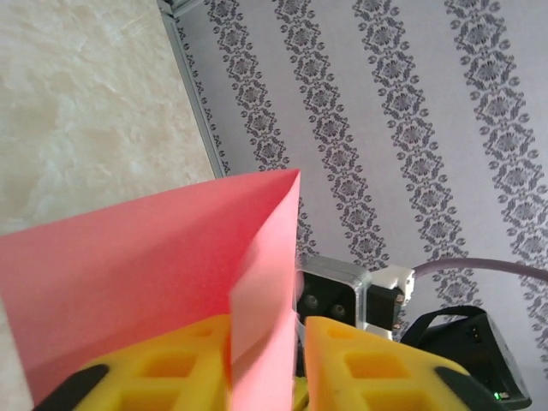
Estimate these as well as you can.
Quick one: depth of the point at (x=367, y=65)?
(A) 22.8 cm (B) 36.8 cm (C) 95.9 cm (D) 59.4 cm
D
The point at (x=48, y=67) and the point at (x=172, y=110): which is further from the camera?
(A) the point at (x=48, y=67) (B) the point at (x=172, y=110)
B
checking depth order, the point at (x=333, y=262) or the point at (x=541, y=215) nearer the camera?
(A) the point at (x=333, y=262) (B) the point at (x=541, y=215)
A
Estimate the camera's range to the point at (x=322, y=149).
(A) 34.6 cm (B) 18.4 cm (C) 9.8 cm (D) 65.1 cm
D
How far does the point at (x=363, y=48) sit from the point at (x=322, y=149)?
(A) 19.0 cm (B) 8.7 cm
A
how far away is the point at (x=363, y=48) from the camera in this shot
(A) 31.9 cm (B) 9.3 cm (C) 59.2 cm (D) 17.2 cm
C
